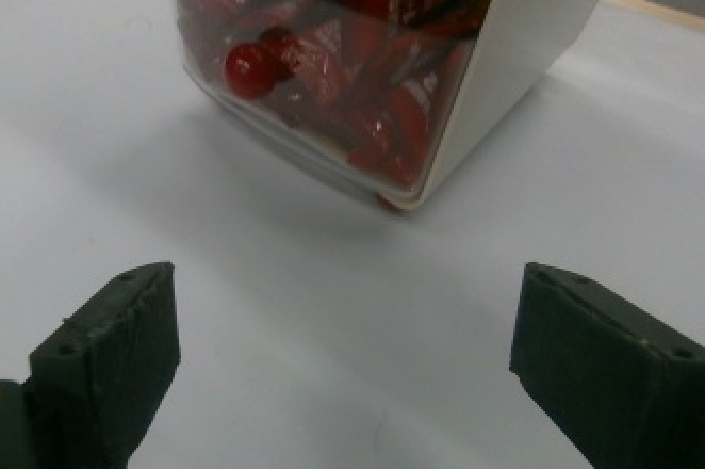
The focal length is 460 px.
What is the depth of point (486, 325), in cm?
16.1
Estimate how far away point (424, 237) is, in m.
0.181
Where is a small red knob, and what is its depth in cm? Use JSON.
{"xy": [250, 71], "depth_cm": 14.1}
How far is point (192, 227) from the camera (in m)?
0.180
